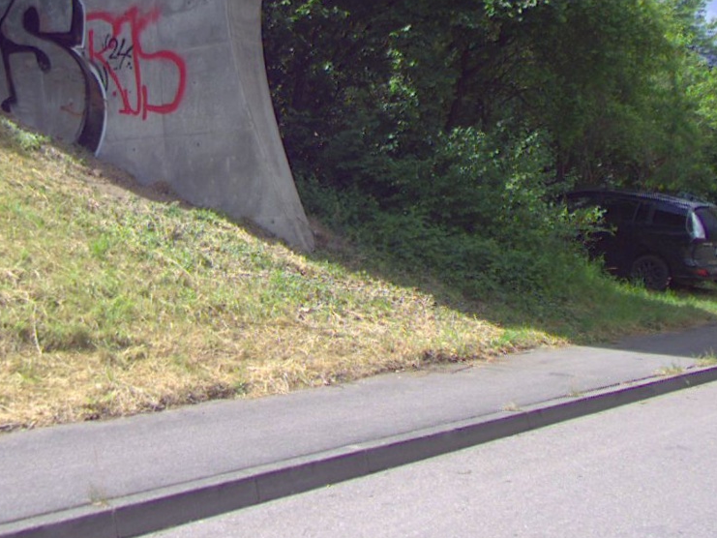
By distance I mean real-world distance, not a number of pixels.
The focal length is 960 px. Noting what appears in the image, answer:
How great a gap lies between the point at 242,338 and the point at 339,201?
747 cm

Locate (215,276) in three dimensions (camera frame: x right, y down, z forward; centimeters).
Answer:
(-161, 8, 1083)

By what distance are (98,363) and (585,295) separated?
9249mm

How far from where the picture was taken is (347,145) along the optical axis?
17.5 meters

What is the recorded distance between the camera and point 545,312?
13.1 m

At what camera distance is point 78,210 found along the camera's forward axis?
11.7 meters

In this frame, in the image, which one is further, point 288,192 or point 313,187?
point 313,187

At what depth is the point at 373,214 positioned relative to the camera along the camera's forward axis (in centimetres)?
1628

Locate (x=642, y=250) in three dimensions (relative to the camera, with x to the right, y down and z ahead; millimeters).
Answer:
(4848, -348, 18693)

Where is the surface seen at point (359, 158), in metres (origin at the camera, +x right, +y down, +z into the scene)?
(-0.02, -1.88, 17.26)

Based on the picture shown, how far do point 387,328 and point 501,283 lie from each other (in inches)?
160

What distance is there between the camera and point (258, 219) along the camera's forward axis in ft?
46.1

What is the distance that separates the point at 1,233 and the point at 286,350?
10.2ft

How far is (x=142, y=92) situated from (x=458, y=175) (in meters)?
5.46

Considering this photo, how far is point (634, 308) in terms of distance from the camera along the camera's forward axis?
46.8 feet

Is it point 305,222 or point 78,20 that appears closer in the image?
point 305,222

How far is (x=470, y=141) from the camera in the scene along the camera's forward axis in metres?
16.8

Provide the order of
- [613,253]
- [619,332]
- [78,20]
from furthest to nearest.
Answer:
[613,253]
[78,20]
[619,332]

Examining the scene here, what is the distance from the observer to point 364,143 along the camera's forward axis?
18069mm

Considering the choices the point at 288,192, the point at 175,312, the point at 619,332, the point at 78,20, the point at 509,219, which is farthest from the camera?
the point at 509,219

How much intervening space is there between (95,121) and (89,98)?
0.39m

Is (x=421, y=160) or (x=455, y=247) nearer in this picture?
(x=455, y=247)

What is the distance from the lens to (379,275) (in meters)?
13.0
